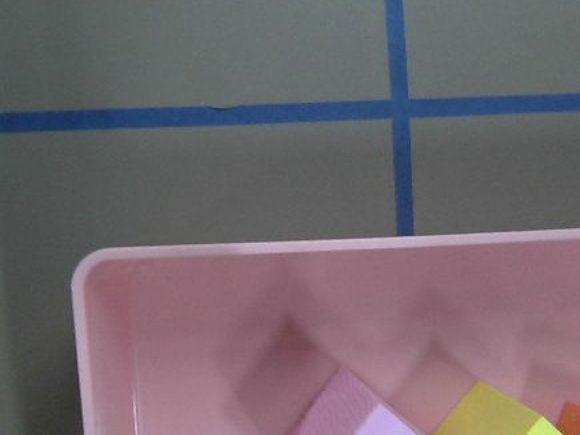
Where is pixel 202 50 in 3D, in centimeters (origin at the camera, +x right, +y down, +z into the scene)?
(-4.6, -8.6, 32.4)

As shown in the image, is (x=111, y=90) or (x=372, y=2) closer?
(x=111, y=90)

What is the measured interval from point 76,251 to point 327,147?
0.142 meters

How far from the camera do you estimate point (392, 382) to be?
1.075 ft

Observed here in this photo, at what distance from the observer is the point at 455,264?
33.6cm

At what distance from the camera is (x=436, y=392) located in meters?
0.331

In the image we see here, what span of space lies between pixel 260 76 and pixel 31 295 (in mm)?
164

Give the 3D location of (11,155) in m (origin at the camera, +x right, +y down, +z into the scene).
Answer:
(-0.139, -0.031, 0.307)

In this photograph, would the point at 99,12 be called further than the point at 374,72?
No

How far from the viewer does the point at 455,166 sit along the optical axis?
34.9 cm

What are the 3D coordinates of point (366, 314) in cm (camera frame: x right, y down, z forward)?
(4.0, 5.1, 32.8)

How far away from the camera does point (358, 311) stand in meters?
0.328

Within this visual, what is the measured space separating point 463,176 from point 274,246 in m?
0.147

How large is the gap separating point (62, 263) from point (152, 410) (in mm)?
88

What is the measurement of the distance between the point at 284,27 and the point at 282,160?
69 millimetres

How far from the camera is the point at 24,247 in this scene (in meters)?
0.309

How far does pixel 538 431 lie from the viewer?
268 mm

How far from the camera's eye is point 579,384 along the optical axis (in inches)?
13.49

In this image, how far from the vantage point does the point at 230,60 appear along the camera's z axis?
326 mm

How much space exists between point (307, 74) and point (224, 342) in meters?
0.147
